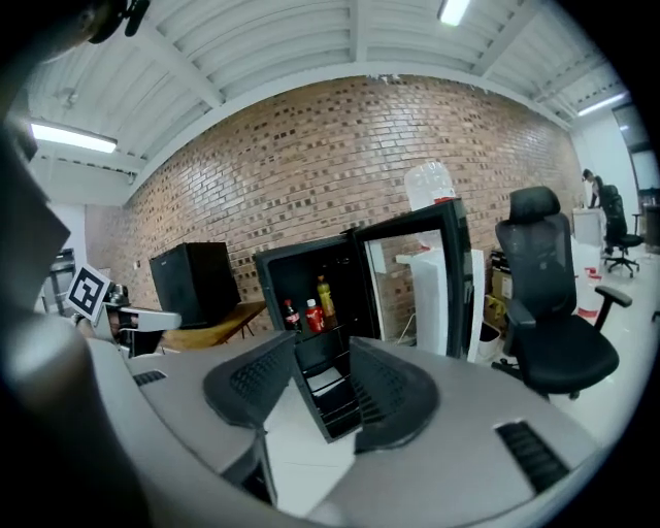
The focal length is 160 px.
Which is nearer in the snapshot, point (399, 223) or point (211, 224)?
point (399, 223)

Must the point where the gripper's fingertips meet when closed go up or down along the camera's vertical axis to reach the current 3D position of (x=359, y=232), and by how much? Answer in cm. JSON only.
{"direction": "up", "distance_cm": 13.9}

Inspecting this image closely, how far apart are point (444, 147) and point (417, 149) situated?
0.903ft

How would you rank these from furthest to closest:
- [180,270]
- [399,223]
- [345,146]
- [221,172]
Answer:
[221,172] → [345,146] → [180,270] → [399,223]

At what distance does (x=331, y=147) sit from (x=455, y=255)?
3.801 feet

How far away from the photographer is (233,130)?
1.057 m

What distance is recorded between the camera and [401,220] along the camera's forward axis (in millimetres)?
312

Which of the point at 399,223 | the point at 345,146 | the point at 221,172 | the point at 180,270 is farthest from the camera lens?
the point at 221,172

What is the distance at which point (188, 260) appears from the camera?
0.682 metres

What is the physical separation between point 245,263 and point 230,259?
15.8 cm

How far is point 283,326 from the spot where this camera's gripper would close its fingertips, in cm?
42.4

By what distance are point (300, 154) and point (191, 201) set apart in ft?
3.724

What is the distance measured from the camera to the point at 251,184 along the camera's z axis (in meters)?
1.102

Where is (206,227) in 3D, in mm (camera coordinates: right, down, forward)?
(-1065, -267, 1180)

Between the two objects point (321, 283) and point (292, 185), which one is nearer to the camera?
point (321, 283)

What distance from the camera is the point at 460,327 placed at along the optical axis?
215 mm

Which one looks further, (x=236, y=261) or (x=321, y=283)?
(x=236, y=261)

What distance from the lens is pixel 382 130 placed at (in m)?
0.967

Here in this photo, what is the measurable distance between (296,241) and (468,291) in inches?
40.90

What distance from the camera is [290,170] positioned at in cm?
106.6

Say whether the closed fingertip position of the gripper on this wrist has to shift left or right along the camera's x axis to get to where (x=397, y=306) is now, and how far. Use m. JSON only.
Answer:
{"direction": "right", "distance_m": 0.257}

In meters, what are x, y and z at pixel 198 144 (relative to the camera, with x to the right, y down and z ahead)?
(-1.295, -1.143, 1.098)

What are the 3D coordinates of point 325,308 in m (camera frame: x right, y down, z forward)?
(-0.004, 0.263, 0.767)

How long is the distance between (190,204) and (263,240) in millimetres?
910

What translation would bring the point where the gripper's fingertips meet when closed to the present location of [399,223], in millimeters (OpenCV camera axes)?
(170, -128, 215)

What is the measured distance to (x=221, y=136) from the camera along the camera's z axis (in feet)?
3.519

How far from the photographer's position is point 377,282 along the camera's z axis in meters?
0.537
